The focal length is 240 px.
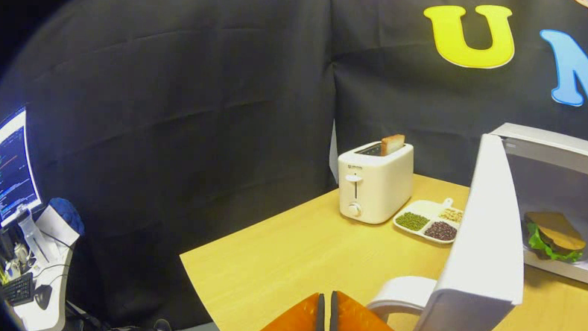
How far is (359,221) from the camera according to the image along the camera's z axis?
0.525 m

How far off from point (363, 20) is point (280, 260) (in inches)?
42.30

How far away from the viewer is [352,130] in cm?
106.1

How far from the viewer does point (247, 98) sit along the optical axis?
2.852ft

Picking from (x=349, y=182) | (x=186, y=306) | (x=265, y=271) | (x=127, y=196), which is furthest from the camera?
(x=186, y=306)

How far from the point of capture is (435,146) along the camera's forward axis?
0.759 meters

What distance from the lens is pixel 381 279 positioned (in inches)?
13.08

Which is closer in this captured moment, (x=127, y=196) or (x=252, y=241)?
(x=252, y=241)

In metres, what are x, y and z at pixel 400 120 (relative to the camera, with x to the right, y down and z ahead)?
(0.394, -0.209, 0.854)

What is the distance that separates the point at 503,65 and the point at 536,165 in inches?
20.79

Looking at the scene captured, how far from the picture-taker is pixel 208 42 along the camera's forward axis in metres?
0.738

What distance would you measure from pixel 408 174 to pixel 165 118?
77.1 centimetres

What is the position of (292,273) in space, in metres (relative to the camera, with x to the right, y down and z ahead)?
(-0.008, 0.215, 0.391)

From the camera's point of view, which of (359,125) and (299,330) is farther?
(359,125)

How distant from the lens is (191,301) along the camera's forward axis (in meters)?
0.854

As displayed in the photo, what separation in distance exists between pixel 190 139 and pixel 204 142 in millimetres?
55

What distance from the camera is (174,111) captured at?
2.427 ft

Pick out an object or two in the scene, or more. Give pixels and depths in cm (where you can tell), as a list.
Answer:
- pale wooden tabletop [310,257]: 43.0 cm
- food [554,235]
- lit monitor [8,171]
- white toaster [373,183]: 47.7 cm
- white divided dish [429,220]: 46.6 cm
